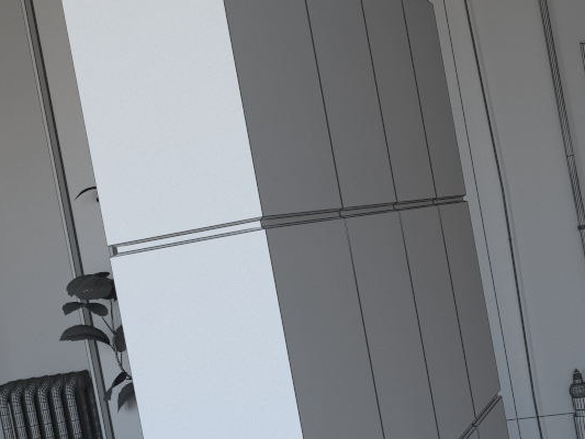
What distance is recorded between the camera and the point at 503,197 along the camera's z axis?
17.8ft

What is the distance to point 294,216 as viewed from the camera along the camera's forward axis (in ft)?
7.51

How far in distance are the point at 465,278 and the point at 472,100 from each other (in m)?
2.07

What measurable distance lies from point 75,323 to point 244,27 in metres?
4.77

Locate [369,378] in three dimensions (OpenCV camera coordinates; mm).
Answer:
(200, 414, 2522)

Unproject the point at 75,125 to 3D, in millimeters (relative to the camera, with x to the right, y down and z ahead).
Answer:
(-1246, -539, 5784)

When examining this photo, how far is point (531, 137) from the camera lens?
541 centimetres

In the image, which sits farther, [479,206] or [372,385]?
[479,206]

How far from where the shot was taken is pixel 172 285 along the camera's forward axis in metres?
2.18

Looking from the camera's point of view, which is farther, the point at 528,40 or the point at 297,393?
the point at 528,40

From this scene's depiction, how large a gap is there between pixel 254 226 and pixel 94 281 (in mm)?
3397

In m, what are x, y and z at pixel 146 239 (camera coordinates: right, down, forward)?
(-0.32, 0.05, 2.21)

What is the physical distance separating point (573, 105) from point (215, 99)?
365 cm

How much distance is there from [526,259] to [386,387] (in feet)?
9.92

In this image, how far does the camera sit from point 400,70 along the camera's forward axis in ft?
10.9

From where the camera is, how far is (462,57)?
18.2 feet

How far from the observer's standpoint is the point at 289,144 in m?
2.30

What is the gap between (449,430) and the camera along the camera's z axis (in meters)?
3.14

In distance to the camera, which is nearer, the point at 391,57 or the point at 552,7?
the point at 391,57

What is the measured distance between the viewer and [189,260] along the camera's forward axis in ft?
7.11

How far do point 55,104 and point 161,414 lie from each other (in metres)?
3.93

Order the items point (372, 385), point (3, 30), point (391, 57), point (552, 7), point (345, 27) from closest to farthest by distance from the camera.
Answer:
point (372, 385), point (345, 27), point (391, 57), point (552, 7), point (3, 30)

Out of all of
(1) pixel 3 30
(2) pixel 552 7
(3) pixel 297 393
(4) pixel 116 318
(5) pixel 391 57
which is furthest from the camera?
(1) pixel 3 30
